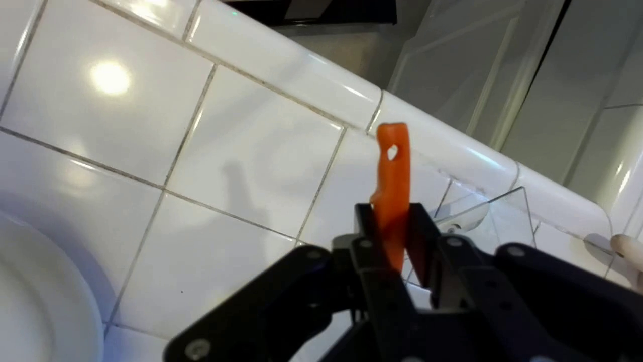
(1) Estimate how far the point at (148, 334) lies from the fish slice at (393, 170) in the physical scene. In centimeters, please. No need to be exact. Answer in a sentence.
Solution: Measured in 3D, the distance from the fish slice at (393, 170) to the point at (148, 334) is 25 cm.
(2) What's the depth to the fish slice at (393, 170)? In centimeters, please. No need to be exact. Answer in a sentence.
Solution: From the lens, the fish slice at (393, 170) is about 16 cm away.
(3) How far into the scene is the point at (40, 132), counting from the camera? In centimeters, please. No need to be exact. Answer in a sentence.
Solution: The point at (40, 132) has a depth from the camera of 25 cm.
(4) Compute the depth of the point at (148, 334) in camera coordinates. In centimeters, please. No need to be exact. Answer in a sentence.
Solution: From the viewpoint of this photo, the point at (148, 334) is 29 cm away.
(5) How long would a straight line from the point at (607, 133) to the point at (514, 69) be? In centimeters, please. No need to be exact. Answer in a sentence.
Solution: The distance separating the point at (607, 133) and the point at (514, 69) is roughly 24 cm.
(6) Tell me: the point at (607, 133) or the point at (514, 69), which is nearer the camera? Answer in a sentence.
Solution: Between the point at (607, 133) and the point at (514, 69), the one more in the foreground is the point at (607, 133).
